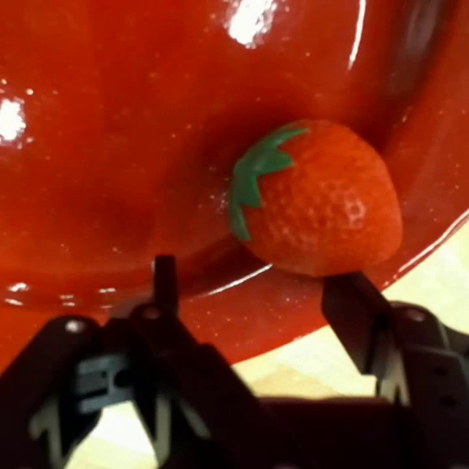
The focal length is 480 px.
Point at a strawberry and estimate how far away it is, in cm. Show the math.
Position in the image: (316, 202)
Edges: (228, 213), (392, 184)
Size in pixels = sqrt((392 - 228)**2 + (213 - 184)**2) = 167 px
Real size ~ 4.6 cm
Depth = focal length * real size / size in pixels = 480 * 4.6 / 167 = 13.2 cm
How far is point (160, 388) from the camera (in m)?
0.098
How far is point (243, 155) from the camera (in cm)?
14.2
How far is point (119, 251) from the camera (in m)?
0.175
